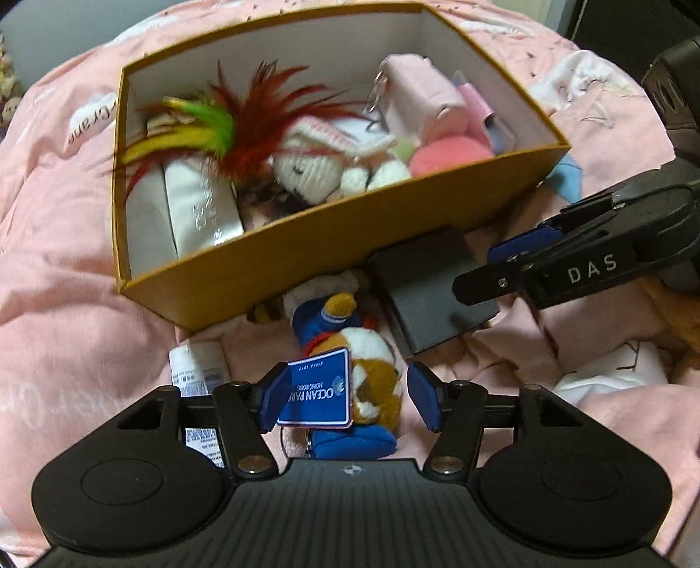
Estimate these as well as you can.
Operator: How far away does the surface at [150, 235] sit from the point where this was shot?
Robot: 182 millimetres
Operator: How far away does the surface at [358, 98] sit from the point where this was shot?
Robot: 304 millimetres
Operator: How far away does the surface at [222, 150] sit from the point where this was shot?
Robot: 191 millimetres
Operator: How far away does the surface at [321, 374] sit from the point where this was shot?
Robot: 151 millimetres
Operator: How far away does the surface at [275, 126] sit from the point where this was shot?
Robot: 196 millimetres
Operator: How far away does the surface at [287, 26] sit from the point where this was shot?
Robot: 210 millimetres
